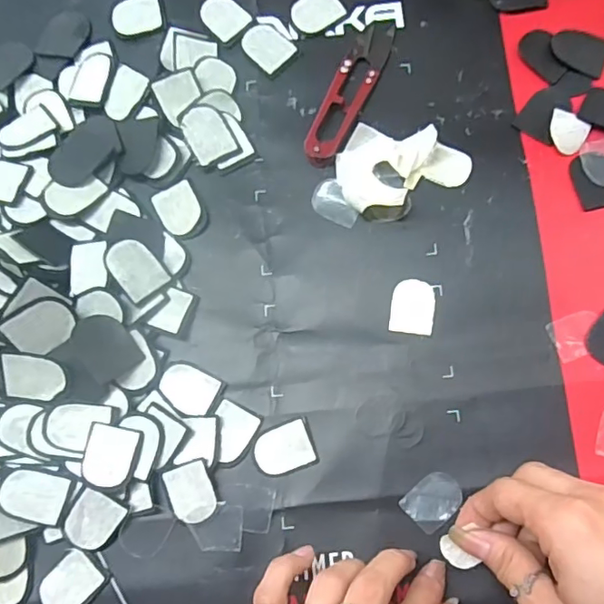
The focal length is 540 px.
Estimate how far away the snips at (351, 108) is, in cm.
32.1
